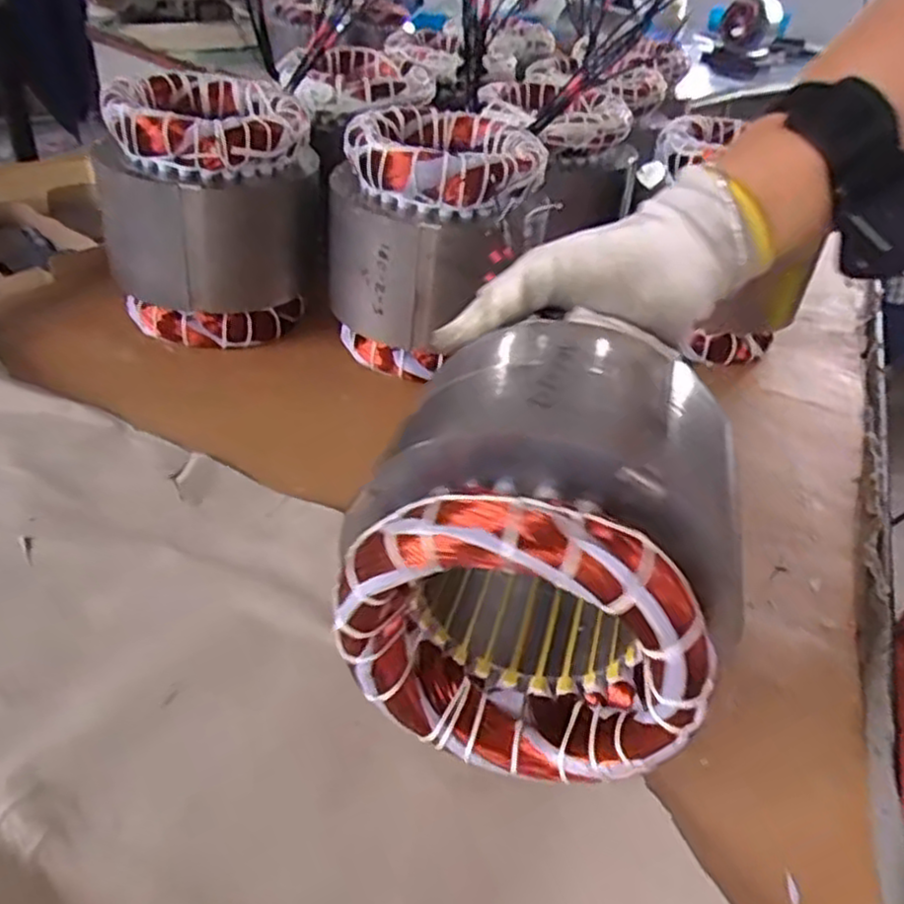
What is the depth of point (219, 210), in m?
0.484
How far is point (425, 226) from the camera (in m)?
0.469
